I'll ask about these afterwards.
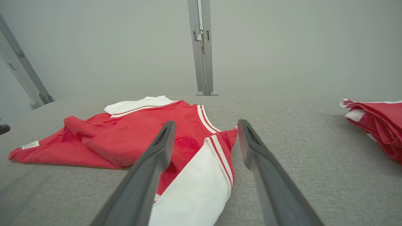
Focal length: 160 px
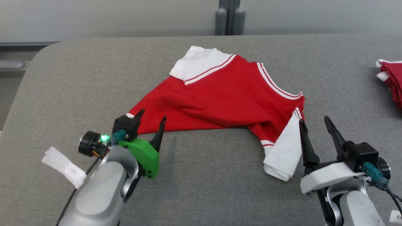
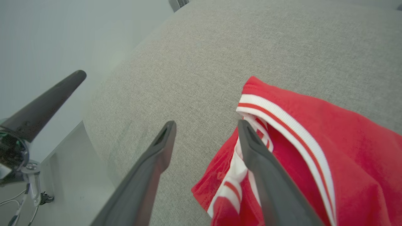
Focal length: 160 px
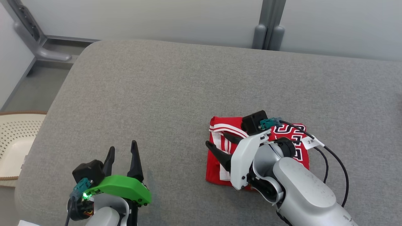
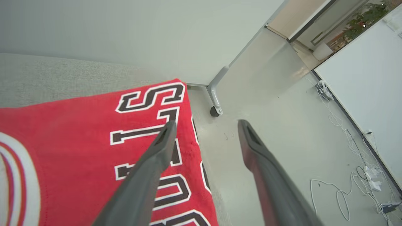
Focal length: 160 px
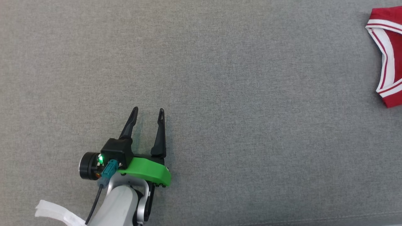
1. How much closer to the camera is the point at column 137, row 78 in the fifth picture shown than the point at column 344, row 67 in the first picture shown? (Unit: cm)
27.7 cm
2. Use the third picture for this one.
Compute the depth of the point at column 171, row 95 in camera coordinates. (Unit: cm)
26.9 cm
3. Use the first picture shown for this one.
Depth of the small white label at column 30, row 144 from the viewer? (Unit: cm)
29.4 cm
